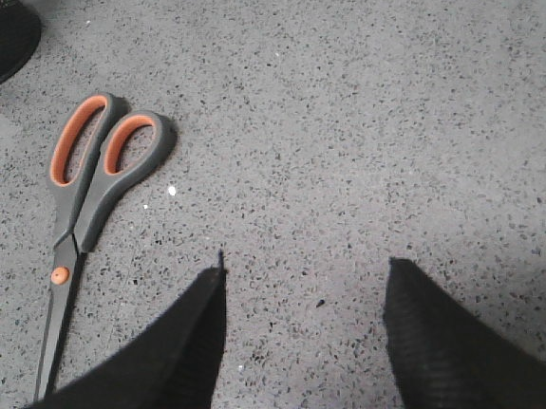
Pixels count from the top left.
left or right to line up w/ the scissors at x=87, y=197?
Left

What is the distance between the camera and the scissors at x=87, y=197?
279 millimeters

